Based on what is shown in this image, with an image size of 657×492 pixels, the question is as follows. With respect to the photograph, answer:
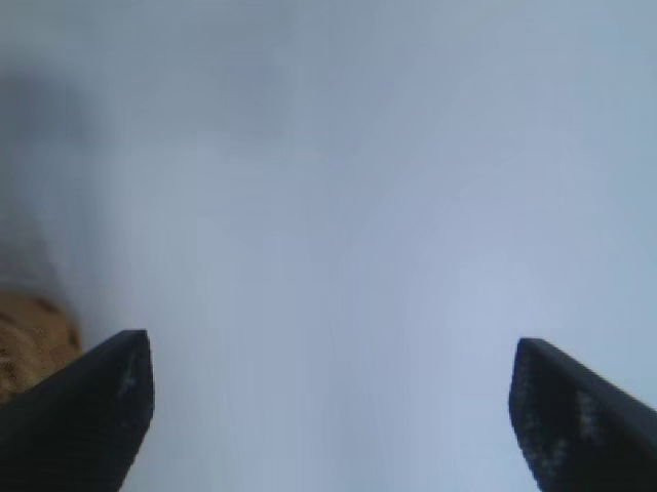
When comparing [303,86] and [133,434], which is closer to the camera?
[133,434]

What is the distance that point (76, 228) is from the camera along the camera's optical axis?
0.29 m

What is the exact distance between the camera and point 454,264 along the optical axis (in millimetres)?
298

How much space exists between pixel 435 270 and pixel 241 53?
15.9 centimetres

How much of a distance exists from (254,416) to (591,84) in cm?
26.4

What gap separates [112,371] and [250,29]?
22.5 cm

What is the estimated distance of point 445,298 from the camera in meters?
0.30

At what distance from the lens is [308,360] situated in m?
0.30

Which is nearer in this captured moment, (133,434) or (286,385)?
(133,434)

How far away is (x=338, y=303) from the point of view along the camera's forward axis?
0.974 ft

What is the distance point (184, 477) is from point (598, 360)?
249mm

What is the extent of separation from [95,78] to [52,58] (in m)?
0.02

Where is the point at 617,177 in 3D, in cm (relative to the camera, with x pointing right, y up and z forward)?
(15.9, 3.1, 29.5)

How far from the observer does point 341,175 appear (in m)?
0.29

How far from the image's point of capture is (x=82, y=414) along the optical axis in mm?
90

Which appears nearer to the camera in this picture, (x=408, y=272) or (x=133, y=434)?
(x=133, y=434)

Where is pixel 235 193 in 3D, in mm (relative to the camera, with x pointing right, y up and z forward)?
(-53, 23, 289)

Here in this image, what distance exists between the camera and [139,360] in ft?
0.37

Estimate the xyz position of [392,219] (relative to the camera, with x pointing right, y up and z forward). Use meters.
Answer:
(0.034, 0.008, 0.294)

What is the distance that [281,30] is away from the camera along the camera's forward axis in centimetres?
28.1

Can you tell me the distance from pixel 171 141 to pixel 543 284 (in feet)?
0.73
